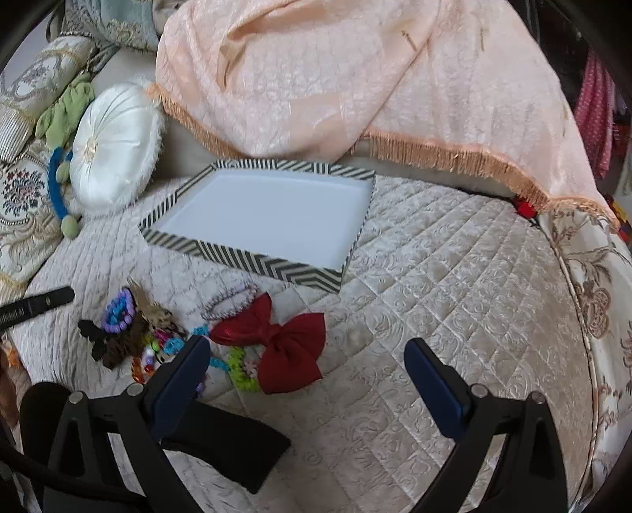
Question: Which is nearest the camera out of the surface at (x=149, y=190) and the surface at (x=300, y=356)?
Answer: surface at (x=300, y=356)

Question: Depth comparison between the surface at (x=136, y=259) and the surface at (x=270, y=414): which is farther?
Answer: surface at (x=136, y=259)

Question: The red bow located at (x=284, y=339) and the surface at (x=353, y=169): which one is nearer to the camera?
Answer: red bow located at (x=284, y=339)

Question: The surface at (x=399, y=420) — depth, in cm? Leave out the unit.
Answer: 15.6

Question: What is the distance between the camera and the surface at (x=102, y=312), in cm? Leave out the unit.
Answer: 25.3

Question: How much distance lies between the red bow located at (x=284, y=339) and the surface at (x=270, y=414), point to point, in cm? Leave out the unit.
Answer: 6.6

